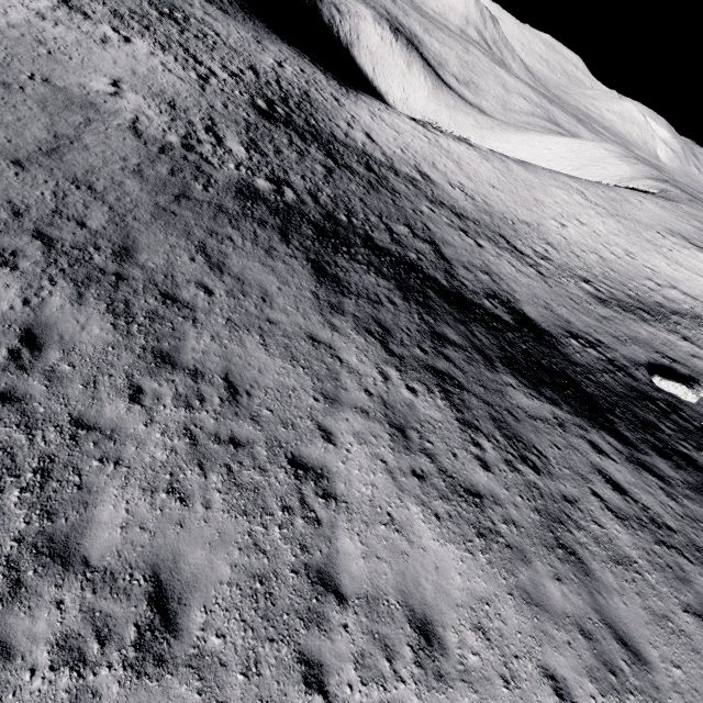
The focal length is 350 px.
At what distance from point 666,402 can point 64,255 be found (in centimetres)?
2194

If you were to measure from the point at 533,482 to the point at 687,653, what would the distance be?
12.4 ft

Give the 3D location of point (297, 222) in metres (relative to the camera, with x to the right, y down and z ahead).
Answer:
(-2.43, -5.78, 15.73)

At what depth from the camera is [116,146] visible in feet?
45.8

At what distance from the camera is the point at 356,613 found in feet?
19.2

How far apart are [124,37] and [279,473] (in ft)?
96.9

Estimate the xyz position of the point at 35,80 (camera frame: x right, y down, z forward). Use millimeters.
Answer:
(-13456, -11537, 14977)

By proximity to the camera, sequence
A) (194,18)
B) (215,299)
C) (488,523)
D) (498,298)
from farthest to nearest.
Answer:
(194,18) > (498,298) > (215,299) > (488,523)

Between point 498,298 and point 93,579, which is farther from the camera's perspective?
point 498,298

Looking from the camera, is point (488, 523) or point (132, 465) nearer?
point (132, 465)

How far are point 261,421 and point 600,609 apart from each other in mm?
7901

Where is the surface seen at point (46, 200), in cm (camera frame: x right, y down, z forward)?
(-896, -444, 1034)

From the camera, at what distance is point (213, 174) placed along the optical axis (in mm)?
15672

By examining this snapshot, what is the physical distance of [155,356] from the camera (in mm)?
8141

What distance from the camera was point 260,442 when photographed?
754 cm

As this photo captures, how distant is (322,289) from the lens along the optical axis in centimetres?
1266

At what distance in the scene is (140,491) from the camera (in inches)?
241

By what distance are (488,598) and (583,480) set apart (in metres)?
4.98

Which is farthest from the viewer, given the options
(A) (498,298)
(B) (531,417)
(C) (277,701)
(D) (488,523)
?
(A) (498,298)

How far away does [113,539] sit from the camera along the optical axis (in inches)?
218

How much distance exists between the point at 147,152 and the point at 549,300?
21.9 meters

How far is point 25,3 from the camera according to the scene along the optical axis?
1941 cm
